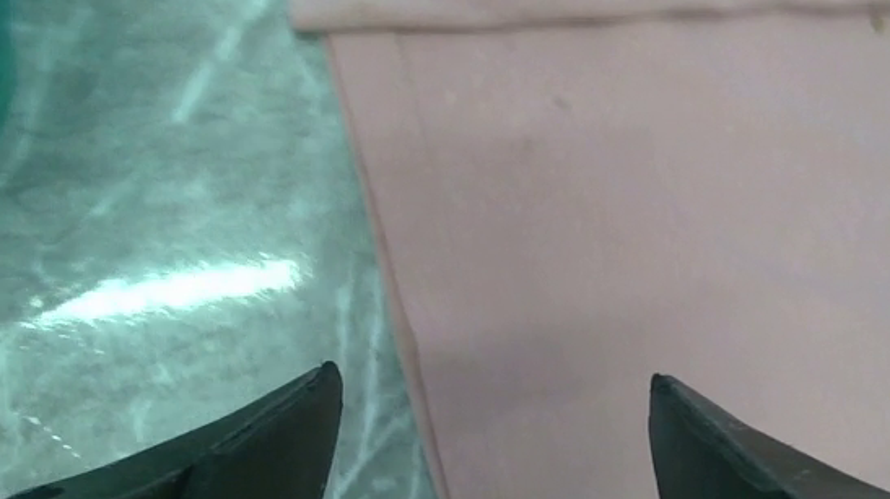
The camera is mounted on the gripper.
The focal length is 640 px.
### How far in front of the tool tip does the cloth at 772,208 sit along the approach axis, ignoring sideways offset?
A) 14.7 centimeters
B) 7.3 centimeters
A) 14.7 centimeters

### How far must the arm move sideways so the gripper is aligned with the cloth at 772,208?
A) left 12.3 centimeters
B) right 12.3 centimeters
B) right 12.3 centimeters

